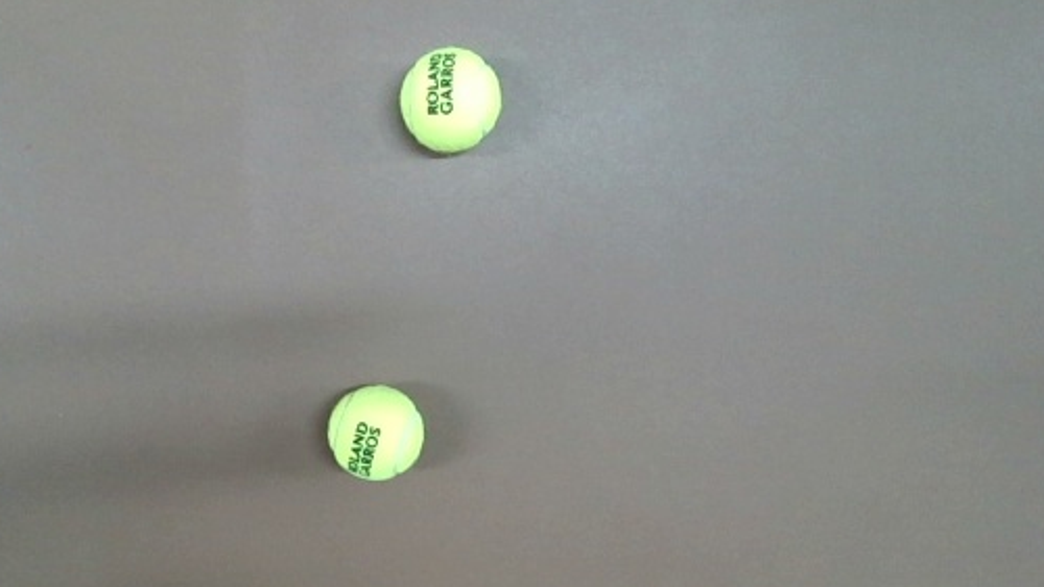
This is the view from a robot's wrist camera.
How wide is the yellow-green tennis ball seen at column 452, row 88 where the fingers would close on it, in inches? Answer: 2.6 inches
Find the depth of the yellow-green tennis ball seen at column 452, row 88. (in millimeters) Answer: 521 millimeters
